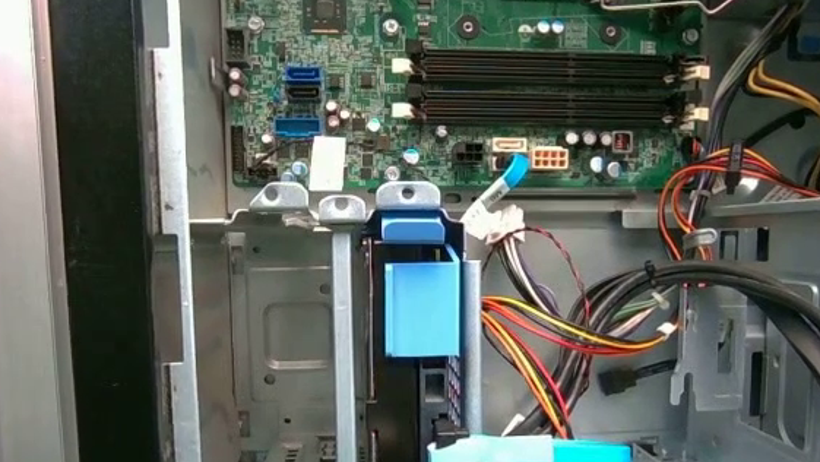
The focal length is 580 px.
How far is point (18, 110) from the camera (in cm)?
28.7
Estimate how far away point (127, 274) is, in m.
0.134
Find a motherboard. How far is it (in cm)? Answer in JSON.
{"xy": [446, 53], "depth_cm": 28.2}
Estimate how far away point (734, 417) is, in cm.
28.3
